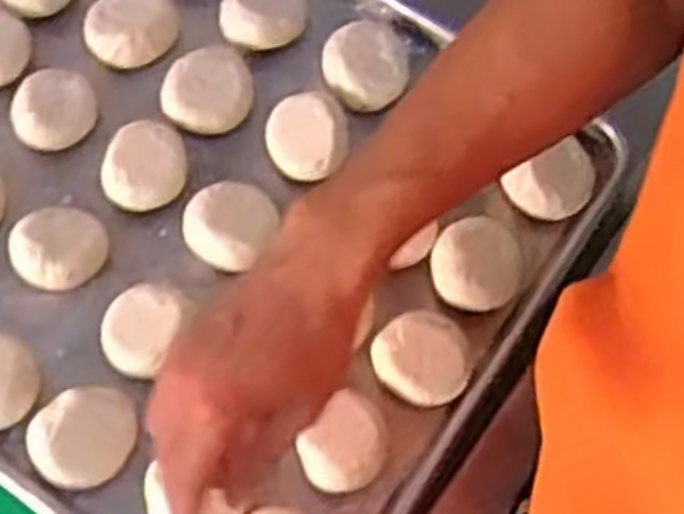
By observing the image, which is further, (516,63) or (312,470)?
(312,470)

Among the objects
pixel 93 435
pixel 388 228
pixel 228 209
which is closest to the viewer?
pixel 388 228

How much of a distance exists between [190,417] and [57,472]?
0.529 ft

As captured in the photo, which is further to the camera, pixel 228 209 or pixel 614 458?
pixel 228 209

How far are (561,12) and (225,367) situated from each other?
227mm

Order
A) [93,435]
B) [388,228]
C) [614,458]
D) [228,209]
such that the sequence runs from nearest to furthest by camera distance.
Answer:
[614,458] < [388,228] < [93,435] < [228,209]

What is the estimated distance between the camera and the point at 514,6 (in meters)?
0.524

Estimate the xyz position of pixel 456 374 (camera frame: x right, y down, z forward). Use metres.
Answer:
(0.067, 0.069, 0.652)

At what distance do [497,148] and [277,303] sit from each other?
13.0 cm

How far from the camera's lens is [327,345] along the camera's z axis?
0.496 meters

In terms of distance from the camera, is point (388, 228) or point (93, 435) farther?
point (93, 435)

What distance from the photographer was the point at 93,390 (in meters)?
0.631

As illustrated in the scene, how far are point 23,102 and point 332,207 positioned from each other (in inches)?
11.13

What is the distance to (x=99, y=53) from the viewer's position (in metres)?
0.729

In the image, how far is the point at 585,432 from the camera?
44.2cm

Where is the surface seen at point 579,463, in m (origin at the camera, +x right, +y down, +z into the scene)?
(0.092, 0.080, 0.437)

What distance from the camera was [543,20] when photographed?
520 millimetres

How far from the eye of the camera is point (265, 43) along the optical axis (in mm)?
743

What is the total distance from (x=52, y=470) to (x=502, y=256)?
290 millimetres

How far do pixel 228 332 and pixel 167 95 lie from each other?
0.258m

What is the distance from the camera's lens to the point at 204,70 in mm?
714

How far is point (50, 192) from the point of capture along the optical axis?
723 mm

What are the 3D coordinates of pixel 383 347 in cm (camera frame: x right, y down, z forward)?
(2.4, 5.3, 65.5)
